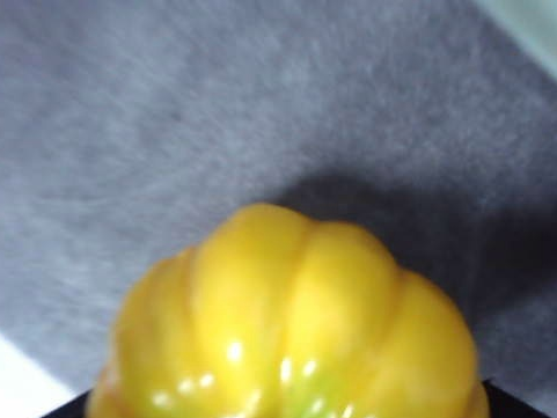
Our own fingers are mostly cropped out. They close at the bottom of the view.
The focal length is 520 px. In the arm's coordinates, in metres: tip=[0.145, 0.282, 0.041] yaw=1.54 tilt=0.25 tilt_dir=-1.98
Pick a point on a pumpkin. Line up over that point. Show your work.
Pumpkin: at (294, 349)
Spot straight below the gripper: (296, 401)
Offset right in the image: about 0.007 m
Offset up in the image: about 0.028 m
Image right, in the arm's axes = (cos(yaw), sin(yaw)) = (cos(1.54), sin(1.54)) = (0.031, 1.000)
Image up, in the arm's axes = (-sin(yaw), cos(yaw)) = (-1.000, 0.031)
Move = offset right * image right + offset up * image up = 0.007 * (0.031, 1.000) + 0.028 * (-1.000, 0.031) = (-0.028, 0.008) m
Goal = tip + move = (0.145, 0.282) + (-0.028, 0.008) = (0.117, 0.290) m
Length of the move = sqrt((-0.028)^2 + 0.008^2) = 0.029 m
Lined up before the move (within 0.02 m)? 0.029 >= 0.02, so no
